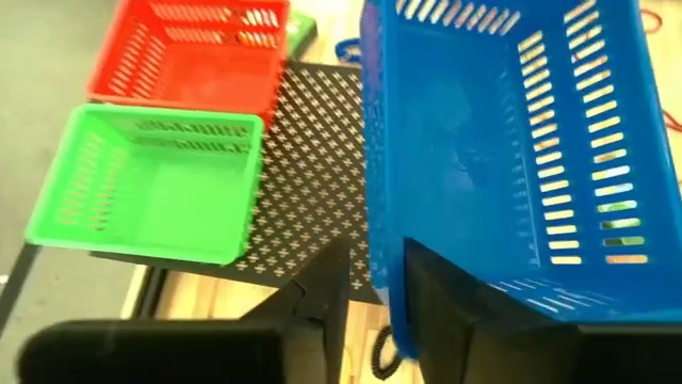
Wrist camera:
(1) If this photo were rotated 90 degrees counterclockwise, would the red basket seen at (x=193, y=54) end up nearer the top or bottom?
[A] top
[B] bottom
Solution: [B] bottom
(2) Pushing the green basket seen at (x=147, y=195) from its left side in the image, would it travel toward the middle or the edge of the photo?
[A] the middle
[B] the edge
Solution: [A] the middle
